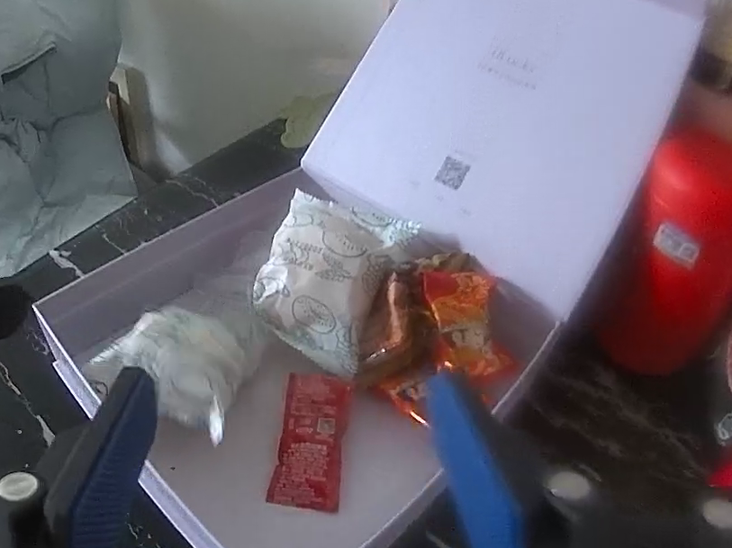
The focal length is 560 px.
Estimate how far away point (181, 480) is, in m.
0.277
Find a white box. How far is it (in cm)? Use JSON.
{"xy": [523, 74], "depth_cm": 33.6}
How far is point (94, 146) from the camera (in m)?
0.910
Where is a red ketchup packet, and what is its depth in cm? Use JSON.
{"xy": [319, 403], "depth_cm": 30.0}
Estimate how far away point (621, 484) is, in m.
0.266
